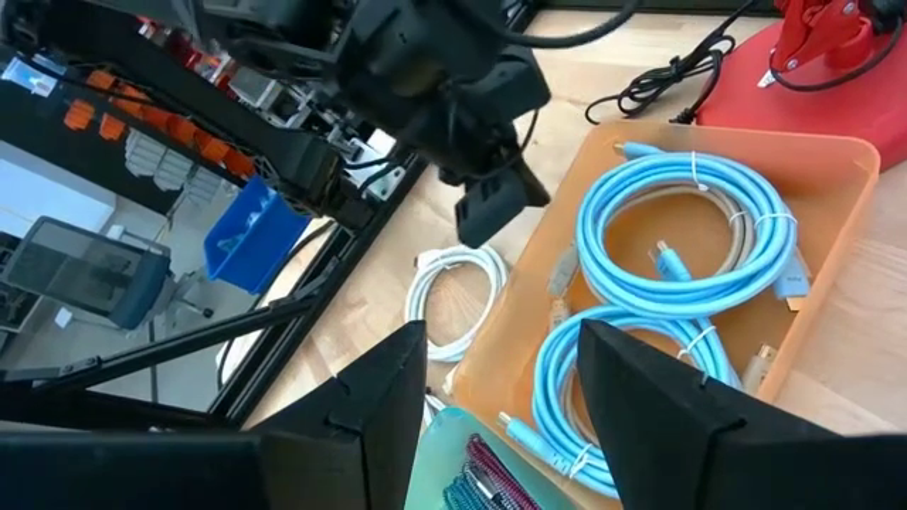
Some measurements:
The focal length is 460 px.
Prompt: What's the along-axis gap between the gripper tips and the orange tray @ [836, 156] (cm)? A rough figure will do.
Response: about 17 cm

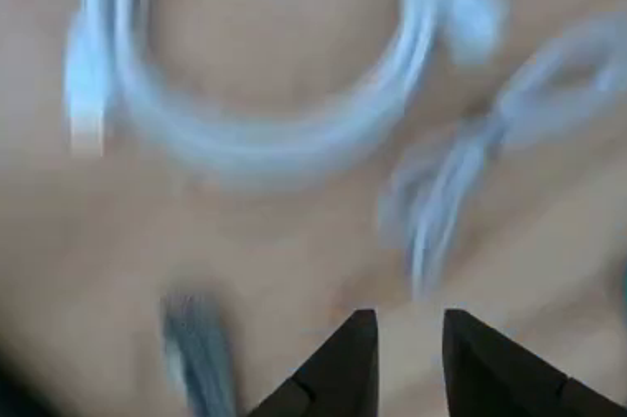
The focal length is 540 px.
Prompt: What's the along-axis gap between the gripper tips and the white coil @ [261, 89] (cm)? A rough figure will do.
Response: about 12 cm

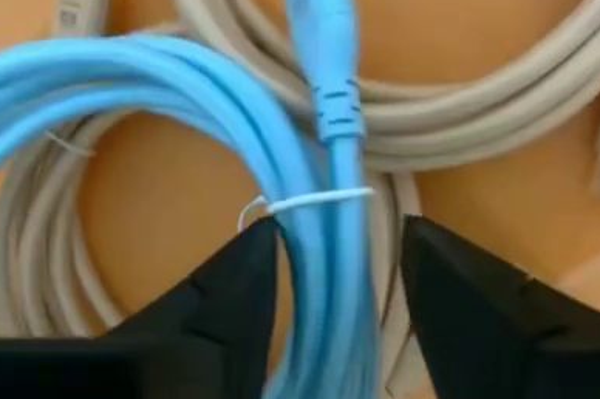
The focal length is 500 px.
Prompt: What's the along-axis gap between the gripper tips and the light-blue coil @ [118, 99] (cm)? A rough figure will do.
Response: about 2 cm

